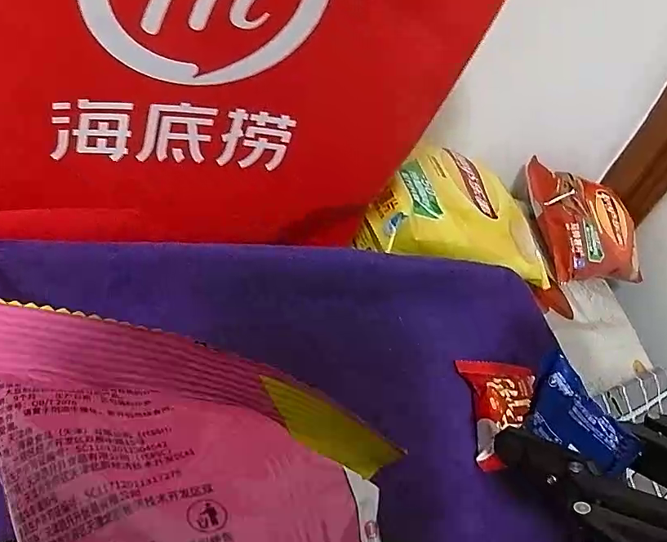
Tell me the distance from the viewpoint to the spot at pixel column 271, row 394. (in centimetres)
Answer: 10.5 cm
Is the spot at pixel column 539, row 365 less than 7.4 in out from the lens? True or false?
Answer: false
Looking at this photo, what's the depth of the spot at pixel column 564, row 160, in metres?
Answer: 0.523 m
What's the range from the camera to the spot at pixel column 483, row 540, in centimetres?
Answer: 21.8 cm
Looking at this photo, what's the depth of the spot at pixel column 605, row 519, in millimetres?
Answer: 145 mm
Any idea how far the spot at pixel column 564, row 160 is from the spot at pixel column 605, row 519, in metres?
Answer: 0.464 m
